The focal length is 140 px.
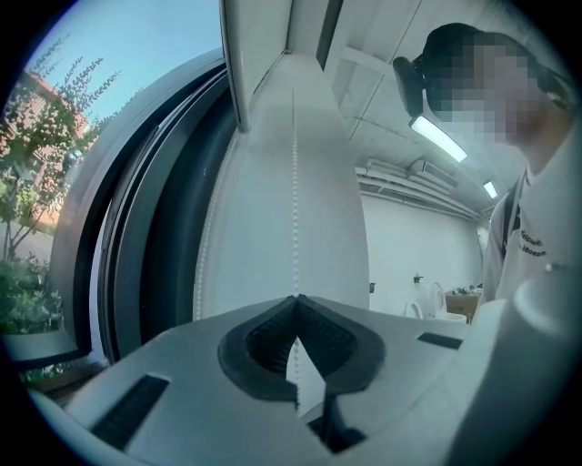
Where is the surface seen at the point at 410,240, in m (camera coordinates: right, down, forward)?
(2.046, 0.160, 1.947)

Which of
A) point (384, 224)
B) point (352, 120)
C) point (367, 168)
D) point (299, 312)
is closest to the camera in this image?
point (299, 312)

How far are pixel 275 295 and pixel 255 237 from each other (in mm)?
74

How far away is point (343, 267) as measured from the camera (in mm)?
161

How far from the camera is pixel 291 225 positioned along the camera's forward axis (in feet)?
0.569

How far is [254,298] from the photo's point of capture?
0.150 m

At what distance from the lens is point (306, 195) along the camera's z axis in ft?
0.606

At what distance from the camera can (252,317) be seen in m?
0.071

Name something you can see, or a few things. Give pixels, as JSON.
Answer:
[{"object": "bead chain", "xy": [295, 181]}]

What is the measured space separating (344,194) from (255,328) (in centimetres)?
19.0

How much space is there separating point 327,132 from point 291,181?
151mm

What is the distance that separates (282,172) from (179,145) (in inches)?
5.80

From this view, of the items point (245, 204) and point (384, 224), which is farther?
point (384, 224)

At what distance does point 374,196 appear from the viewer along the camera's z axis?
2.054 meters

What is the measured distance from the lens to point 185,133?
13.3 centimetres

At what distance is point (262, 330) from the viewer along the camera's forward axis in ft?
0.214

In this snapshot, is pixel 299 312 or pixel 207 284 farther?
pixel 207 284

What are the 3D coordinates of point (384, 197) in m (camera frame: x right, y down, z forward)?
(1.552, -0.584, 2.037)
